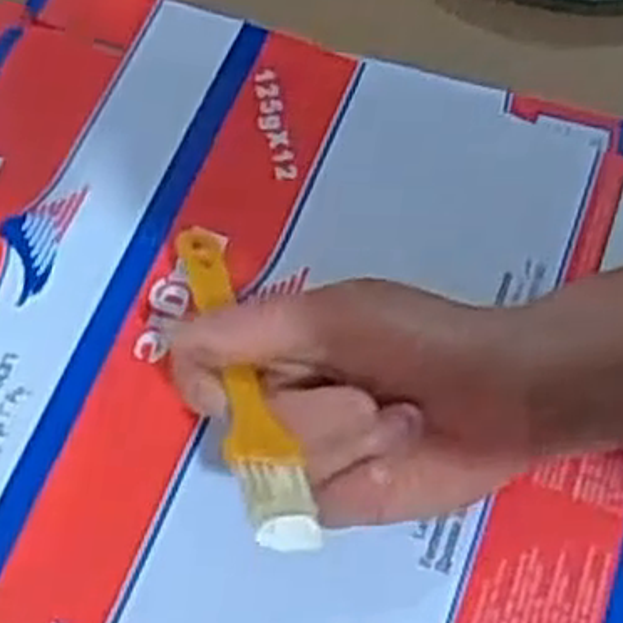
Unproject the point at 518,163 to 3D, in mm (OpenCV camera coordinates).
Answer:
(79, -57, 468)

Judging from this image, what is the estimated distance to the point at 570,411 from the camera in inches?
15.22

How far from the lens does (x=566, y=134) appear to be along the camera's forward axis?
0.479 m

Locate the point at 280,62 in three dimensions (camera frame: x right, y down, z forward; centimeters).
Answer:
(-1.2, -9.8, 48.1)

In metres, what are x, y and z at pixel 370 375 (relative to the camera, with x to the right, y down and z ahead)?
(0.018, 0.019, 0.374)

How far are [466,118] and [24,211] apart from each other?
0.172 metres

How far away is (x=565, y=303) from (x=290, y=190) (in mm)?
117

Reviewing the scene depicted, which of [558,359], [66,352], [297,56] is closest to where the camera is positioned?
[558,359]

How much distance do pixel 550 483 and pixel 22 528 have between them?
175mm

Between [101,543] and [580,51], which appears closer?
[101,543]

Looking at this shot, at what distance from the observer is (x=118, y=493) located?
41.7 cm

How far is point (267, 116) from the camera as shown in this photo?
47.4cm

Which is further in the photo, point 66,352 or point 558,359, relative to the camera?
point 66,352

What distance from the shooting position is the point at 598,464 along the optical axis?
41.9cm

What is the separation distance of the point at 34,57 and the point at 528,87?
0.204m

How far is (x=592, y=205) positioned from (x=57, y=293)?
200mm

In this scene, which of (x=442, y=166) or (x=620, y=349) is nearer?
(x=620, y=349)

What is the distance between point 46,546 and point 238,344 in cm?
10.2

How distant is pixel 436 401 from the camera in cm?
37.4

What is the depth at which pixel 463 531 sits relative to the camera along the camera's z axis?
0.409 metres

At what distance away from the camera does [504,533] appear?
410 mm

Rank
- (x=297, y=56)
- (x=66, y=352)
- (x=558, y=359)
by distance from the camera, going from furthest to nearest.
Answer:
(x=297, y=56)
(x=66, y=352)
(x=558, y=359)

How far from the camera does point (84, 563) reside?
16.16 inches
